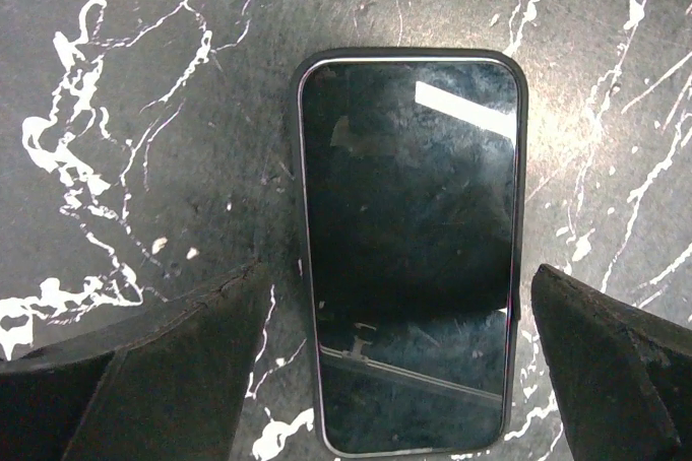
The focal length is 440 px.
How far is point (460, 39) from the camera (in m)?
0.142
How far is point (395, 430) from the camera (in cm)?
16.8
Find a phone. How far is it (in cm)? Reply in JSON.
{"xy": [409, 115], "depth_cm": 13.8}
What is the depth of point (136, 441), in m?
0.077
